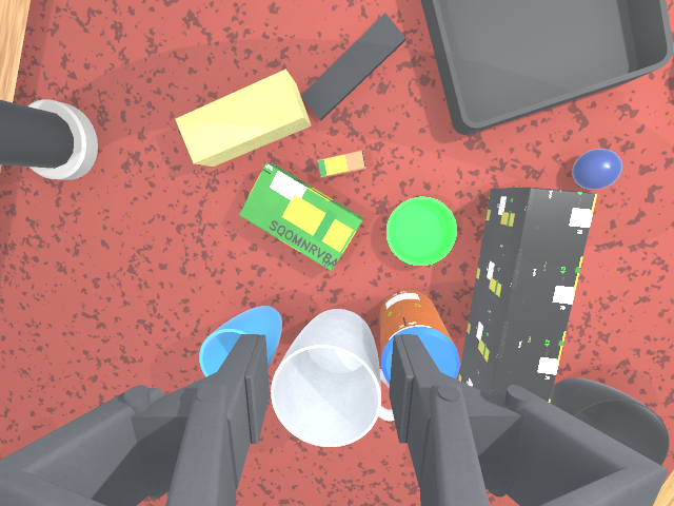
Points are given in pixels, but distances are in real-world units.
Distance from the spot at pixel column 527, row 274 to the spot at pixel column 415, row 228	12.8 cm
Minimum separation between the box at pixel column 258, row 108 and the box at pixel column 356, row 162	4.0 cm
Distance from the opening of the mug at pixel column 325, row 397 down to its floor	11.4 cm
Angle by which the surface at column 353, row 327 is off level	86°
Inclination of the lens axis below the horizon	78°
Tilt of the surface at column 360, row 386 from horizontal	85°
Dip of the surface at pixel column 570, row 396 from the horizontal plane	79°
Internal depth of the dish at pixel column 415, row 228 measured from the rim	1.9 cm
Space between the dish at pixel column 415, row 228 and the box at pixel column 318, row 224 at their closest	2.6 cm
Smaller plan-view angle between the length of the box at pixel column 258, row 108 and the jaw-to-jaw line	21°
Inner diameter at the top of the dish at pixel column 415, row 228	7.1 cm
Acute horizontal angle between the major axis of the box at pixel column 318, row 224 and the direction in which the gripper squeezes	30°
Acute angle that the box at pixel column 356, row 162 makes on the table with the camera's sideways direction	11°
